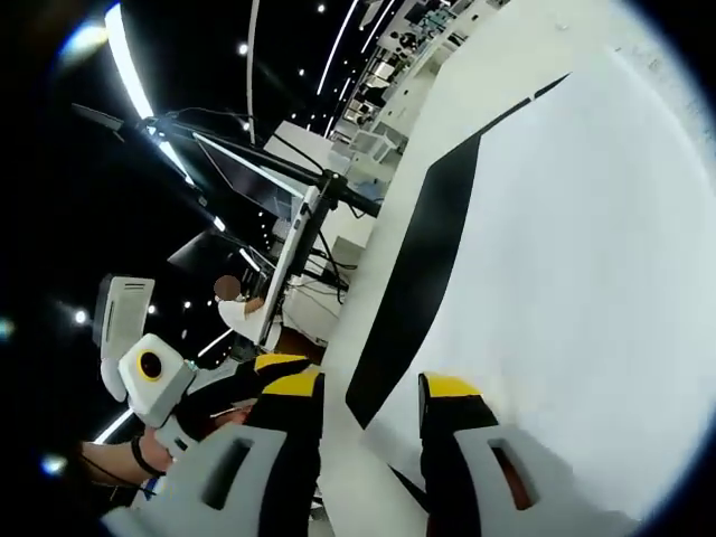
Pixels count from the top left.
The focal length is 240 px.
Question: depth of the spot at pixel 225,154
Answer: 29.7 cm.

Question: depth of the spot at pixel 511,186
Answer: 13.4 cm.

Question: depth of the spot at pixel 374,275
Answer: 32.7 cm.

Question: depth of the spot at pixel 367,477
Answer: 13.6 cm.

